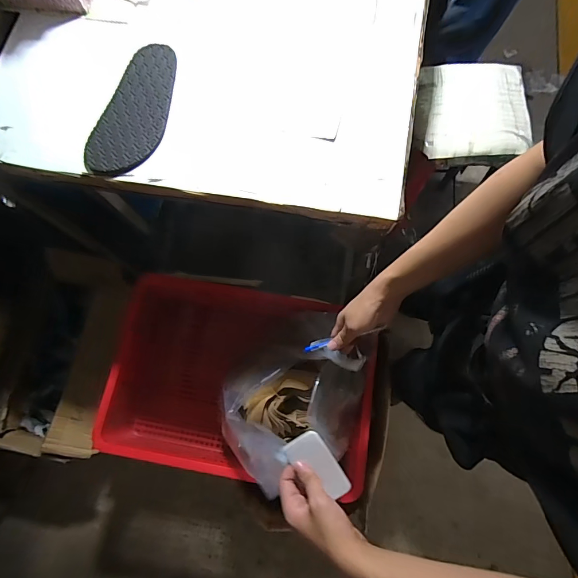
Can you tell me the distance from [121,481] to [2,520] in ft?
1.362

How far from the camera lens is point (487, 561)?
114.0cm

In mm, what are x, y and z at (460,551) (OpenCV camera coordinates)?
(543, 833, 1159)

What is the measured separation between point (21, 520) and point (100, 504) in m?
0.273

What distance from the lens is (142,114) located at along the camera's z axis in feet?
1.986

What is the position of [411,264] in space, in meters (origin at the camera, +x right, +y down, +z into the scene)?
(0.161, -0.032, 0.480)

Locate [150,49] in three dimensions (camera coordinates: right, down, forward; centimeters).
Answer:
(-24.2, -41.9, 64.0)

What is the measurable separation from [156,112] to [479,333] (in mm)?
596

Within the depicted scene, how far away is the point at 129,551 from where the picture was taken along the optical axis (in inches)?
47.62

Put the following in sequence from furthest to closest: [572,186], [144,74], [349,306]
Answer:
[144,74] → [349,306] → [572,186]

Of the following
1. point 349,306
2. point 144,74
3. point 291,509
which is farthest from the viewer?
point 144,74

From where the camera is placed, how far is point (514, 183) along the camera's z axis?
1.240 feet

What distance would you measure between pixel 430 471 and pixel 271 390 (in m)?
0.821

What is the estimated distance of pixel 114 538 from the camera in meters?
1.219

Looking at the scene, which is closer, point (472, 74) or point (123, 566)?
point (472, 74)

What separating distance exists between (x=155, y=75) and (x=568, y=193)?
638mm

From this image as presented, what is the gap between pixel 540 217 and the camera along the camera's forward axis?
0.291 metres

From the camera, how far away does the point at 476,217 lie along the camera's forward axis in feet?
1.357

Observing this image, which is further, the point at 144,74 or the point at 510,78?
the point at 510,78

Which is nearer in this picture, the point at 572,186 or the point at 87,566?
the point at 572,186

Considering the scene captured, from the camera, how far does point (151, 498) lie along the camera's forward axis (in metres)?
1.254

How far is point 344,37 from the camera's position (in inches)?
44.81

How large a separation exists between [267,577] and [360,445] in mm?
708
